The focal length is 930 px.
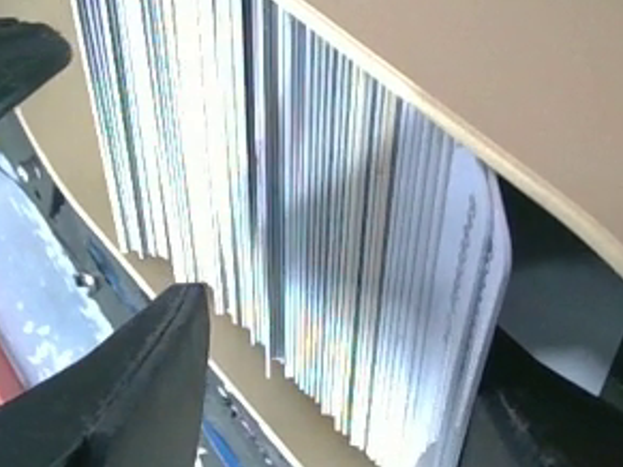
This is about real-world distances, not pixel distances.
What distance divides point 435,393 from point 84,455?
0.060 metres

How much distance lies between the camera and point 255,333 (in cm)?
18.1

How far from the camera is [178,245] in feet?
0.627

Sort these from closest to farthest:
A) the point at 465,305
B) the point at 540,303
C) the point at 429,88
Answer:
the point at 429,88, the point at 465,305, the point at 540,303

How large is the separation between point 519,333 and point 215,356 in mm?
66

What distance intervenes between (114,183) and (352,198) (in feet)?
0.254

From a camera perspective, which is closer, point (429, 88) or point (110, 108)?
point (429, 88)

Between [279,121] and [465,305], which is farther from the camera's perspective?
[279,121]

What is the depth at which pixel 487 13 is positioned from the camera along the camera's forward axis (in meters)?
0.101

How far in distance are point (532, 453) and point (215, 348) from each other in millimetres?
114

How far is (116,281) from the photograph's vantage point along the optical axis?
379 millimetres

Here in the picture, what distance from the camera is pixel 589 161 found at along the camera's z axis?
8.7 cm

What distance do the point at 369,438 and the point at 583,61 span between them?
0.295 ft

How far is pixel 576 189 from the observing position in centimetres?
8.4

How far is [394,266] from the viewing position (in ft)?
0.448

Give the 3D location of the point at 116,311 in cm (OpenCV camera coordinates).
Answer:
(-8.2, 3.3, 39.4)

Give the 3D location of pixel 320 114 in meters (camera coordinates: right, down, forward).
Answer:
(0.001, -0.018, 0.136)

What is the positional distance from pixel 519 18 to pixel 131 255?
127 millimetres

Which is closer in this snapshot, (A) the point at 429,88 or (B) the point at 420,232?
(A) the point at 429,88

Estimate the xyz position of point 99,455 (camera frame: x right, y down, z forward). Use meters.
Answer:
(-0.018, 0.019, 0.081)

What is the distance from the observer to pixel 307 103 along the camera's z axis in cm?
13.7

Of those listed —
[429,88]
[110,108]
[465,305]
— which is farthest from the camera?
[110,108]

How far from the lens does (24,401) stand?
96mm
